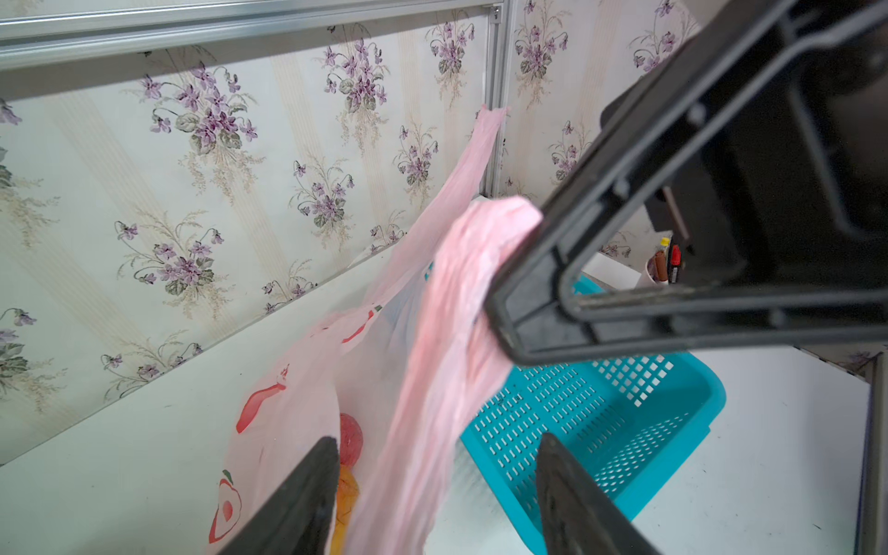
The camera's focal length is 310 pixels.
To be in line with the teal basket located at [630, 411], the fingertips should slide 24.7 cm right.
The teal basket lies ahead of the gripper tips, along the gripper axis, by 22.1 cm.
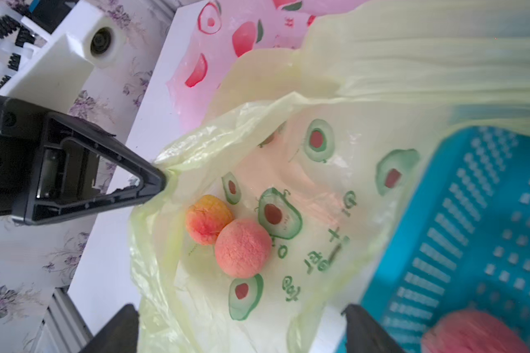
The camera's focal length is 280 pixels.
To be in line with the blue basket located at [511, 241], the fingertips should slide 21.9 cm right.
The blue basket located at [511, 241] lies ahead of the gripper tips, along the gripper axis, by 11.3 cm.
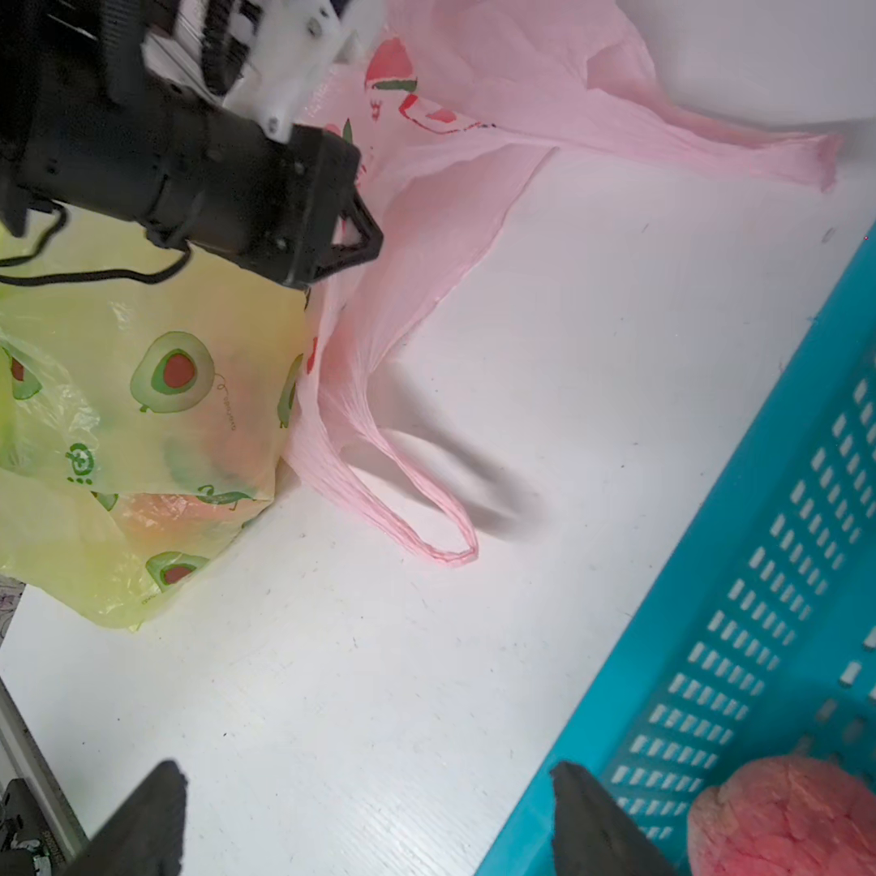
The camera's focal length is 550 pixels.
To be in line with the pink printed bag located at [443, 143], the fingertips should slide 5.5 cm right.
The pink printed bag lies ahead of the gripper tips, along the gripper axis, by 37.8 cm.
